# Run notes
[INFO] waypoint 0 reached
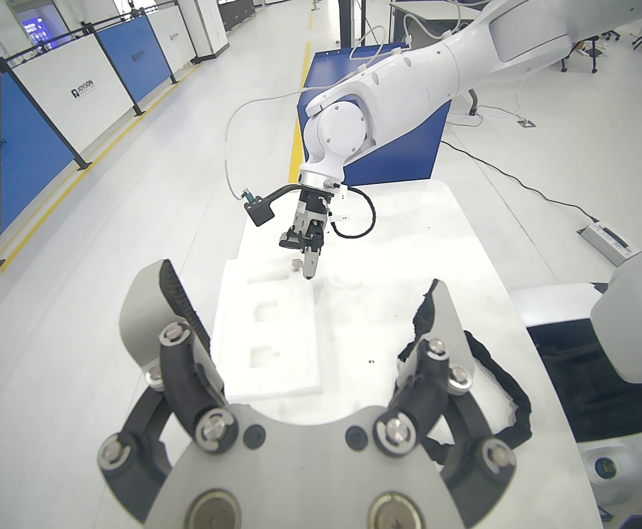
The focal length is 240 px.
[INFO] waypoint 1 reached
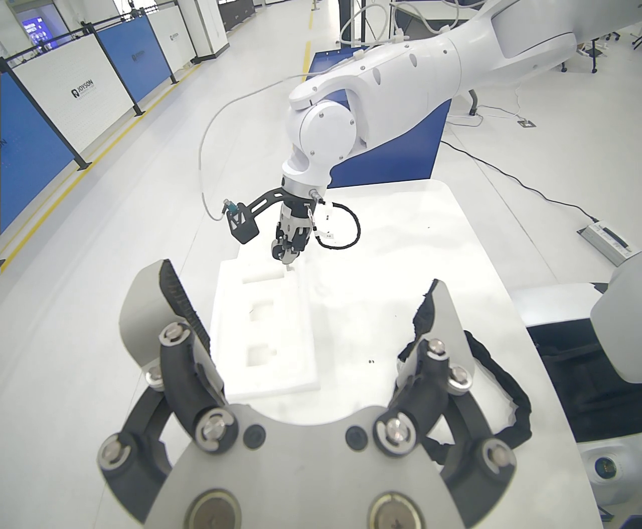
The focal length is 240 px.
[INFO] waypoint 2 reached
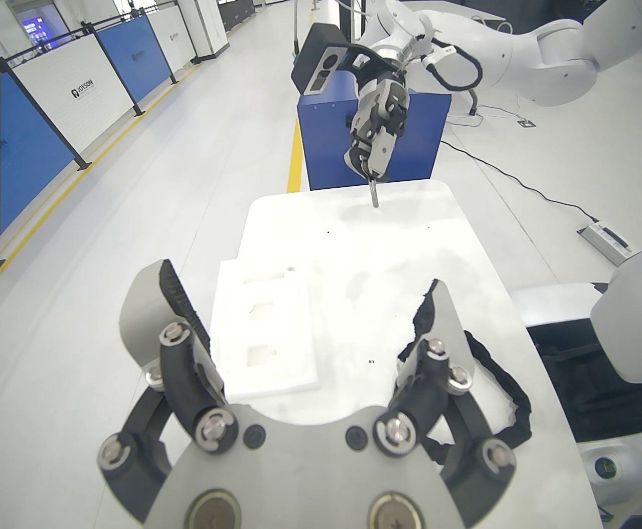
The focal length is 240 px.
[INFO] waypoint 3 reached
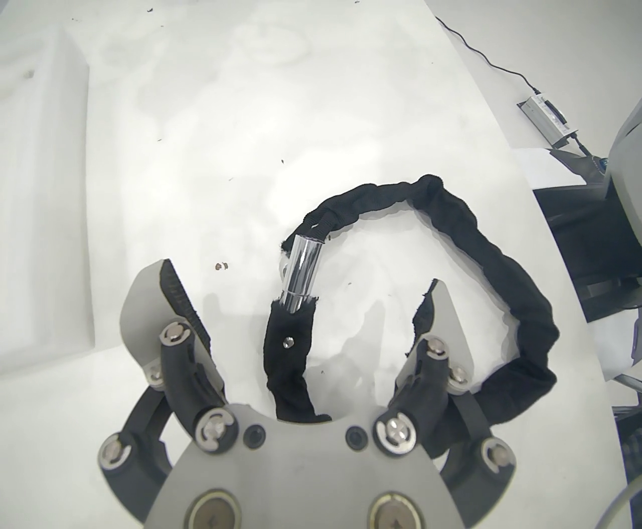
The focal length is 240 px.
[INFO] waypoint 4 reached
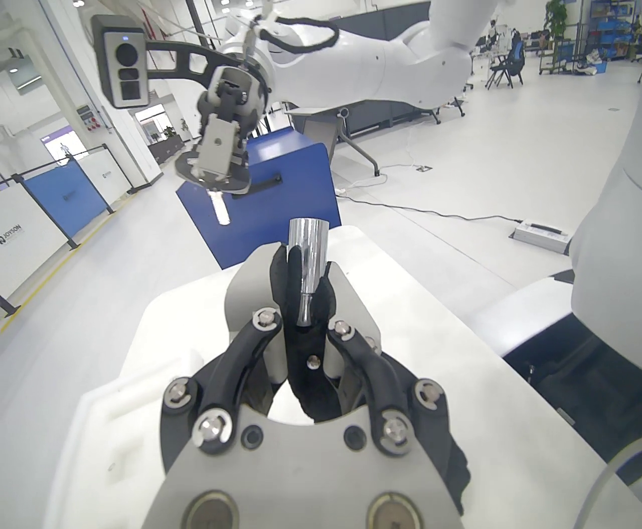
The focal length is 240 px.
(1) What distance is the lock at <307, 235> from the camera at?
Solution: 123 mm
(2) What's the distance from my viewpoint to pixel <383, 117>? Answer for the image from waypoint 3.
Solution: 227 mm
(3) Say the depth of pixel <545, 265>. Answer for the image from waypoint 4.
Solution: 1100 mm
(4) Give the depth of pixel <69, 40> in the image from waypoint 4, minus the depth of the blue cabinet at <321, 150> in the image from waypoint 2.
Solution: 2513 mm
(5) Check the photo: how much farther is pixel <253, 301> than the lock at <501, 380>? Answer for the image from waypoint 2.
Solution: 145 mm
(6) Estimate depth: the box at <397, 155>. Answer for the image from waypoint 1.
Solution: 716 mm
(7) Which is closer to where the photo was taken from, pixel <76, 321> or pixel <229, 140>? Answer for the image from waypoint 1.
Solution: Pixel <76, 321>
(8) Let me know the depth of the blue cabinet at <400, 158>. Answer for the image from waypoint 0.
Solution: 723 mm
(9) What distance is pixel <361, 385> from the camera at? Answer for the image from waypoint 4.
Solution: 73 mm
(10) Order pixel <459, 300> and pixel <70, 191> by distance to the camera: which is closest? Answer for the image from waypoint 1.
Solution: Pixel <459, 300>
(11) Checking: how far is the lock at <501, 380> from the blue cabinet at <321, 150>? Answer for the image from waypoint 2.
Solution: 704 mm
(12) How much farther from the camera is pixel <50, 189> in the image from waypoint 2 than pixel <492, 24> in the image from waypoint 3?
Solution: 1101 mm
